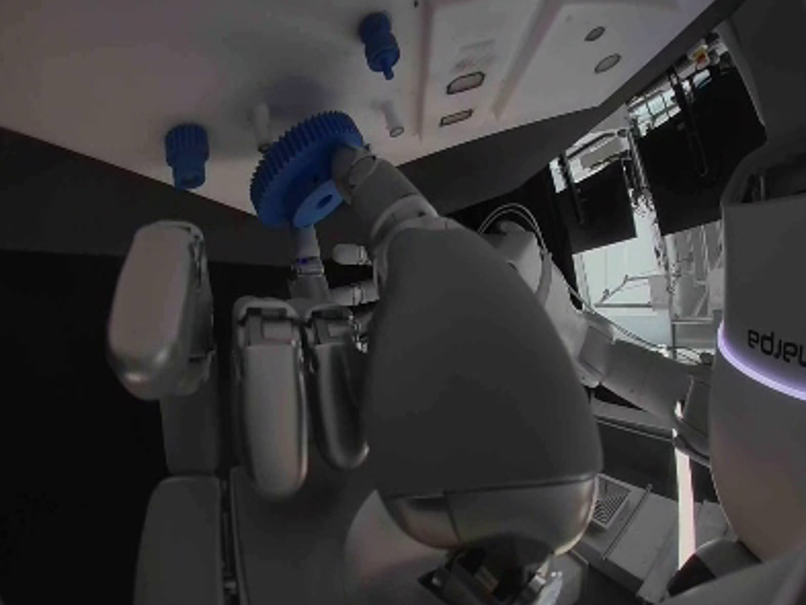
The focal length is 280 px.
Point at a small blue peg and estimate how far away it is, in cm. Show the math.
Location: (185, 152)
Opposite edges: (186, 124), (186, 189)
Apparent span = 189 - 124 = 65 px
True span: about 2.6 cm
Distance = focal length * true span / apparent span = 280 * 2.6 / 65 = 11.2 cm
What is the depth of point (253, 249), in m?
0.358
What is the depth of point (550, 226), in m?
1.310
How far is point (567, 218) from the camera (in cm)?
132.5
